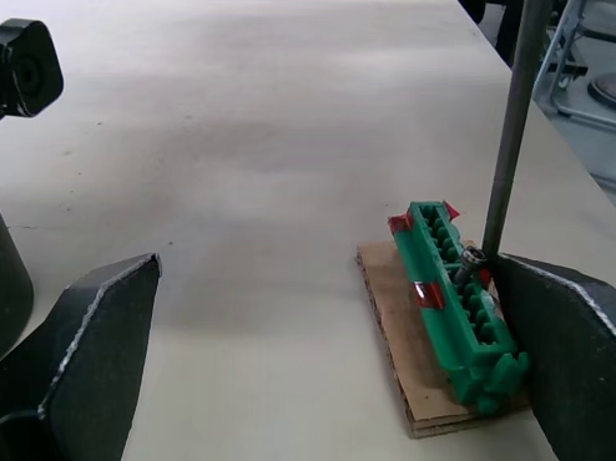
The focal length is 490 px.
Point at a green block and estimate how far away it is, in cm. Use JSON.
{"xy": [475, 346], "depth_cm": 8.7}
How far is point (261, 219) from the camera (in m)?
0.14
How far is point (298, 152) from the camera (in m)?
0.16
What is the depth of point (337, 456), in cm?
8.7
